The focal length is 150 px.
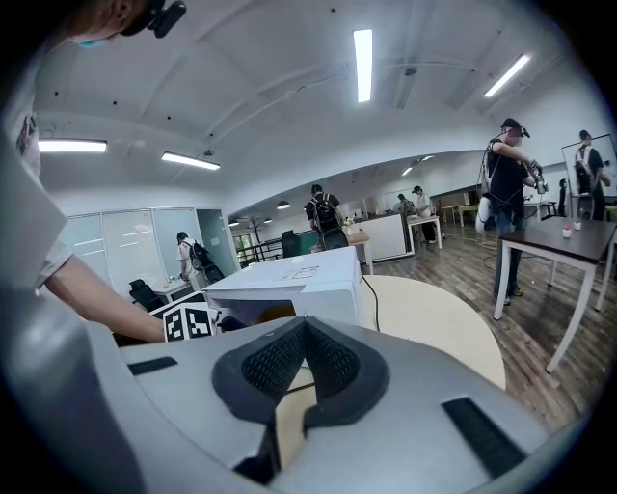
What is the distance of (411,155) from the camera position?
8.304 feet

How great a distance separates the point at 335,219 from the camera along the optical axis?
1961 mm

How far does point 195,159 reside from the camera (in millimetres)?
2169

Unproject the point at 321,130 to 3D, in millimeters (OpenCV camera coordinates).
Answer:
(355, -2800, 3030)

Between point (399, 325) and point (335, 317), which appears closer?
point (335, 317)

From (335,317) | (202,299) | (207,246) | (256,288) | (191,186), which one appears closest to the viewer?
(335,317)

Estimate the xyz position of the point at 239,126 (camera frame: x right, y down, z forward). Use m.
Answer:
(-1.582, -2.771, 2.685)

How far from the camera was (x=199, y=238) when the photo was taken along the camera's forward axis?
3350 millimetres

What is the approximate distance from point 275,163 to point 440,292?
4144 mm

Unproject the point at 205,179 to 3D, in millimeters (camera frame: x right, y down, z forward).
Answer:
(-3075, -1977, 3697)

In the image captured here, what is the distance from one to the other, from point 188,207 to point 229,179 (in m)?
1.60

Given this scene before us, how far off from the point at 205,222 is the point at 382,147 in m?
5.26

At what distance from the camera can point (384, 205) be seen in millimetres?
5375

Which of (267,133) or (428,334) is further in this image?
(267,133)

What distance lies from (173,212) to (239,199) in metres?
1.90

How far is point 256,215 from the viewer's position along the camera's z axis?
19.531 feet

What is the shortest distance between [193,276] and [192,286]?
0.681 feet

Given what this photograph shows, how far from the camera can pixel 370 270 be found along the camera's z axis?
2536mm

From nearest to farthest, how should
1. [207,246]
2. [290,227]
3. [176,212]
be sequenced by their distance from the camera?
[176,212] < [207,246] < [290,227]

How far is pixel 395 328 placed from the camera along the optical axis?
0.40 metres

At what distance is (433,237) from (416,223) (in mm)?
1037

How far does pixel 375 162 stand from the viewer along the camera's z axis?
9.264 ft
